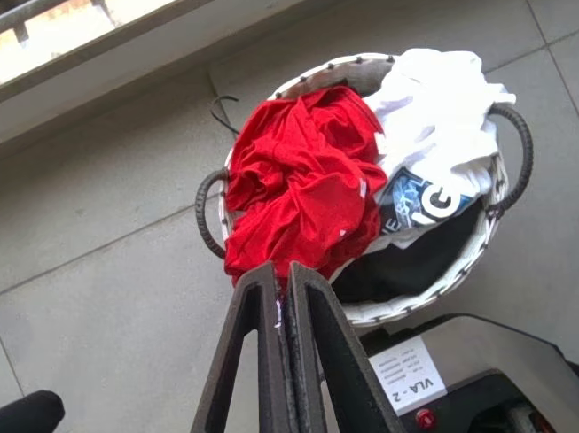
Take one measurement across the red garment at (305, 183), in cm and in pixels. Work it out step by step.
True size ≈ 21.1 cm
Edge pixels: (227, 188), (385, 178)
Size in the image = √((385 − 227)² + (188 − 178)²) = 158 px
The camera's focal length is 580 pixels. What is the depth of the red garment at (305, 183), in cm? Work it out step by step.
Distance = focal length × true size ÷ size in the image = 580 × 21.1 ÷ 158 = 77.5 cm
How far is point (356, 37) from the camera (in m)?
1.152
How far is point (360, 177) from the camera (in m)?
0.724
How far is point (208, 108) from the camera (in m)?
1.187
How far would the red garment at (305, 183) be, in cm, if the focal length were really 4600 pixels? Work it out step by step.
Distance = focal length × true size ÷ size in the image = 4600 × 21.1 ÷ 158 = 614.3 cm
